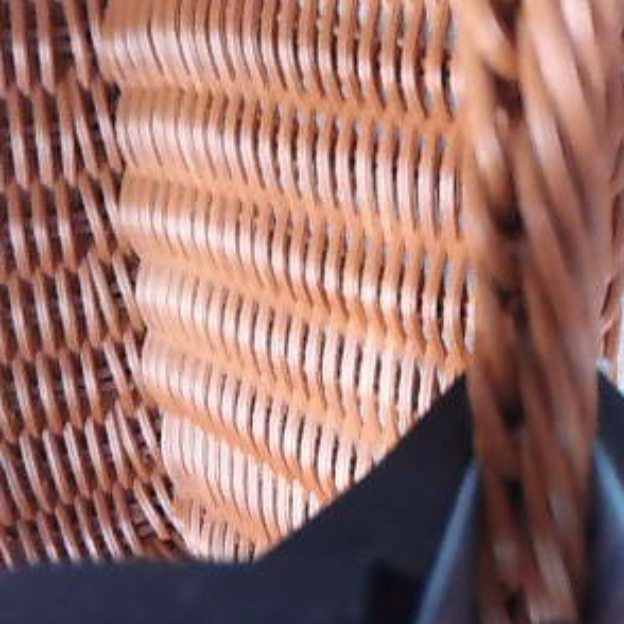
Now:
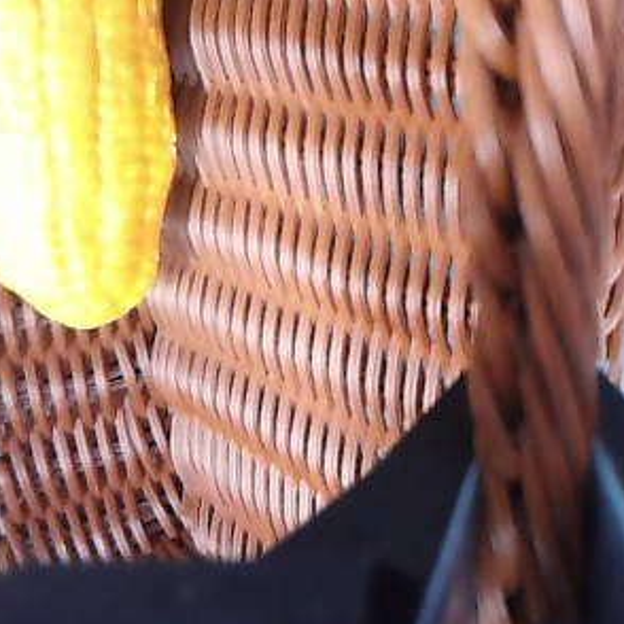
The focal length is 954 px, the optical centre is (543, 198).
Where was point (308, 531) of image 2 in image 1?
on the gripper
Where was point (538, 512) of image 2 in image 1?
on the gripper
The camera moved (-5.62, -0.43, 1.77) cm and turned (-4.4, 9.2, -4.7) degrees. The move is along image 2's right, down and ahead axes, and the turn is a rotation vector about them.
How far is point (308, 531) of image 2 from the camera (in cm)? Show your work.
Same point in image 1: it moves with the camera, so can't triangulate
Depth by eye ≈ 8.5 cm
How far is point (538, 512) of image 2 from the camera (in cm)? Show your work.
Same point in image 1: it moves with the camera, so can't triangulate
Depth by eye ≈ 10.3 cm
